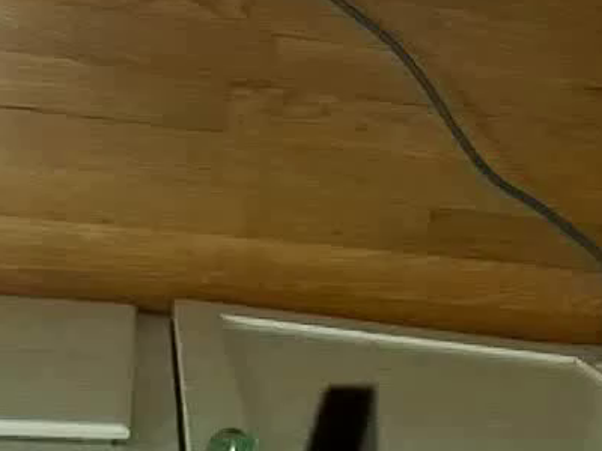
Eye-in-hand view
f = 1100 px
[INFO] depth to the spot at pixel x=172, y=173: 0.93 metres
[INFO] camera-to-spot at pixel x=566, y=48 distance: 0.96 metres
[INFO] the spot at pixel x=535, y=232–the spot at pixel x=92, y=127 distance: 0.38 metres
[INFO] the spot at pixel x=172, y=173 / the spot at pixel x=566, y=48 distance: 0.36 metres
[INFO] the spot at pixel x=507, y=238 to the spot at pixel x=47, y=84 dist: 0.40 metres
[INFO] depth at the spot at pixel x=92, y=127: 0.92 metres
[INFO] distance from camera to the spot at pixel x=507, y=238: 0.97 metres
